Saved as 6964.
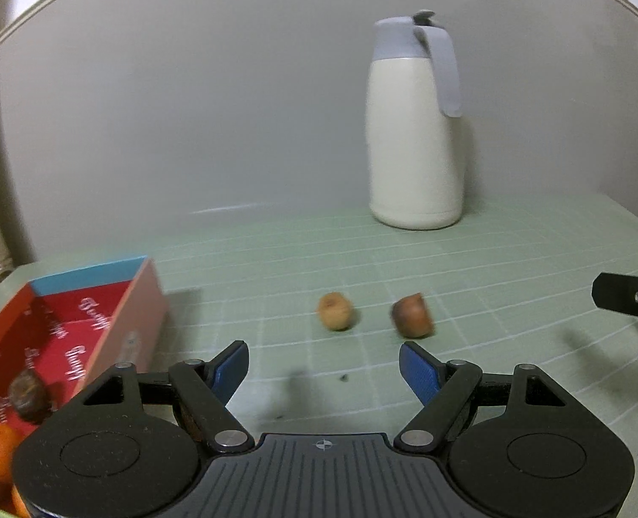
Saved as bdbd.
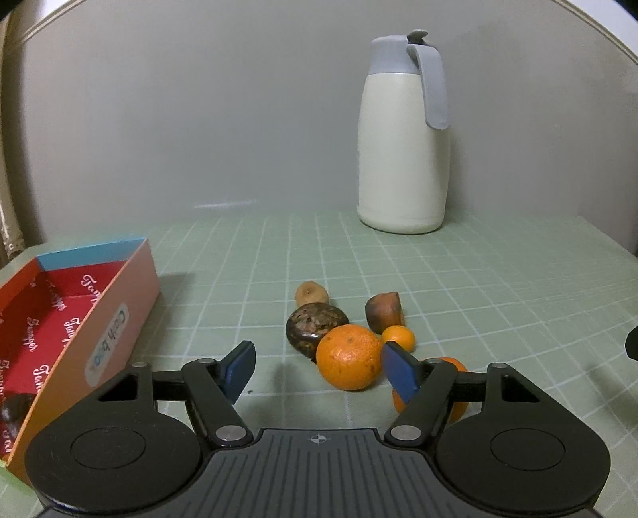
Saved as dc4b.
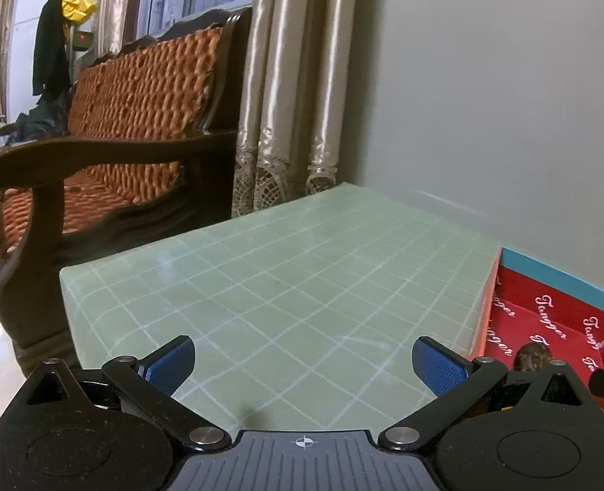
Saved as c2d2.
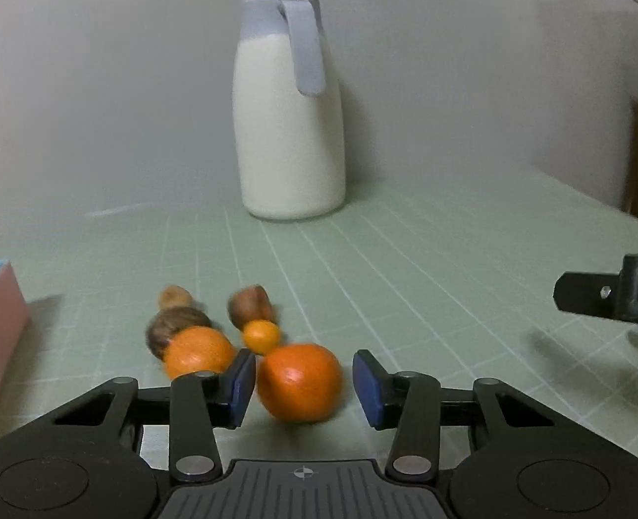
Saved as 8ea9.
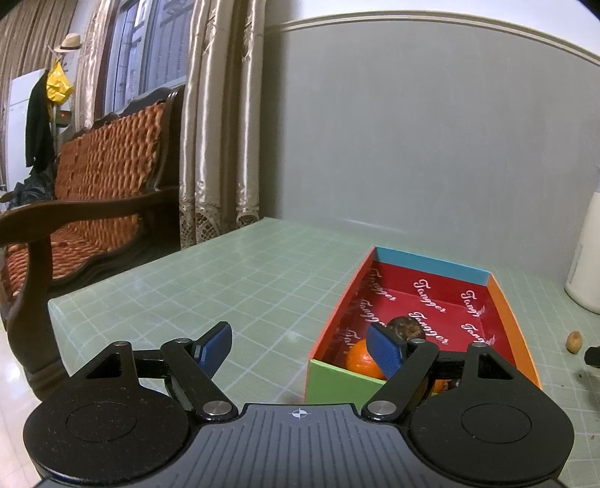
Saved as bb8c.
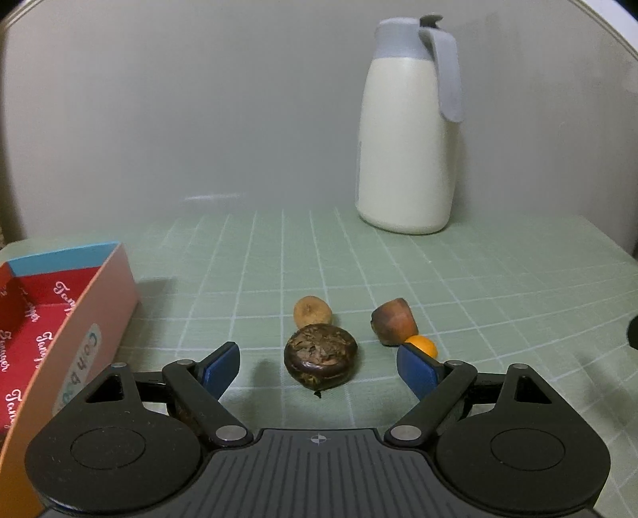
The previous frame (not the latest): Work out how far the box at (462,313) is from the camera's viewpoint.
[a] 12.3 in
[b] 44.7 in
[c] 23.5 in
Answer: [a]
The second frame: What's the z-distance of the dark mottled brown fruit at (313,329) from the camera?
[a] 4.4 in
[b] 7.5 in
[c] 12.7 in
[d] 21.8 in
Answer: [b]
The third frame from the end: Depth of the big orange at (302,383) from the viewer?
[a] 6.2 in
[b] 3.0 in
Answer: [a]
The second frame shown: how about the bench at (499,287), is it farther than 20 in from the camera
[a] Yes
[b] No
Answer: [b]
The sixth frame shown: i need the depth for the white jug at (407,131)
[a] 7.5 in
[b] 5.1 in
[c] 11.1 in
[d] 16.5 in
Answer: [c]
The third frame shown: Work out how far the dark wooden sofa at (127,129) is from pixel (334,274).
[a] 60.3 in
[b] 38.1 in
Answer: [b]
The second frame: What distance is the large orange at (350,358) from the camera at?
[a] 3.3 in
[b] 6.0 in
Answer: [b]
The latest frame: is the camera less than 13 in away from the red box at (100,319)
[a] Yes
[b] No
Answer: [a]
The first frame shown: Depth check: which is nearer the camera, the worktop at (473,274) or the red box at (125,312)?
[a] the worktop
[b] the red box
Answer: [b]
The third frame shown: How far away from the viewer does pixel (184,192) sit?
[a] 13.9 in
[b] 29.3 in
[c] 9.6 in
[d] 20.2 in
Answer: [b]
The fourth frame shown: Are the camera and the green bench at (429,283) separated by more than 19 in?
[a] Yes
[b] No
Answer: [b]
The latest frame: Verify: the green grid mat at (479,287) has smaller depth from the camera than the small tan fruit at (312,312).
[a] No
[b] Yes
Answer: [a]
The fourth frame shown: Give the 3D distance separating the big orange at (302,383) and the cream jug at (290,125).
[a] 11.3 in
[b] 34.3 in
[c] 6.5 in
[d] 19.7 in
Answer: [a]
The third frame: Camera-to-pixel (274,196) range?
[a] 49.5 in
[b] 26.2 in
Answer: [b]
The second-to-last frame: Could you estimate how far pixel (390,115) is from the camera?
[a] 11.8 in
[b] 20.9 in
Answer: [b]
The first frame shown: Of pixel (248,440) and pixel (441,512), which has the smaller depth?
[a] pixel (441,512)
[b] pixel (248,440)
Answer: [a]
